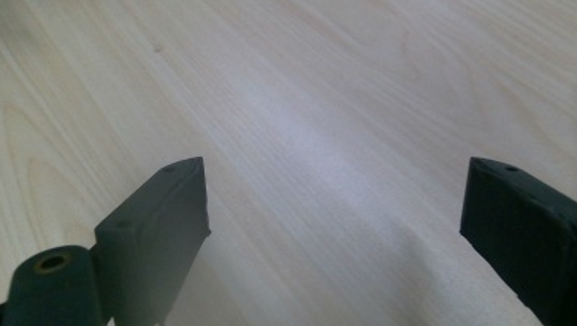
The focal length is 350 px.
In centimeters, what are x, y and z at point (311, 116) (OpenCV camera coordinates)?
(1.1, -2.2, 16.1)

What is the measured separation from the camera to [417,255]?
0.131 m

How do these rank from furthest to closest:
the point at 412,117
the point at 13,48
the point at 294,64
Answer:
the point at 13,48, the point at 294,64, the point at 412,117

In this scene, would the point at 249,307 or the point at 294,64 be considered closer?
the point at 249,307

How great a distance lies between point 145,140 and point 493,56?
17.5cm

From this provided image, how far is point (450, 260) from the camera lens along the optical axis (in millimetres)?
128

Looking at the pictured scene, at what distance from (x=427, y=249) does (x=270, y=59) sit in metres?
0.118

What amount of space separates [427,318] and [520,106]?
4.09 inches

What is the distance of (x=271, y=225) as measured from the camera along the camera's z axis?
14.2cm

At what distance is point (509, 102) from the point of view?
0.153m

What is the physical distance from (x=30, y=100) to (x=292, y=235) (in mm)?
156

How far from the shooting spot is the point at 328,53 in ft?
0.577

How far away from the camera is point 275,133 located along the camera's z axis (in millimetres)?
160

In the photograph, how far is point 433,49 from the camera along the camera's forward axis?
170 millimetres

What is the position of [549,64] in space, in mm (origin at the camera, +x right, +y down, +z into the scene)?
(127, -48, 159)

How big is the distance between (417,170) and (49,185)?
165 millimetres

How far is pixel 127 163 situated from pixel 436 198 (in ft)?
0.451

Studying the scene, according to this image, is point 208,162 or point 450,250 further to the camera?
point 208,162

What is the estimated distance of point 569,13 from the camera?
0.170 meters

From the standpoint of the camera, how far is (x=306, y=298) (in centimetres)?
12.9

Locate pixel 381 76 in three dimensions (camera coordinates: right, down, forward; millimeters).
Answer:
(46, -43, 166)

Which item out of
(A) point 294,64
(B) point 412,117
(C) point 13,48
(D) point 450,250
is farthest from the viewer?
(C) point 13,48

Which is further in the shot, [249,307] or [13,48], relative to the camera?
[13,48]
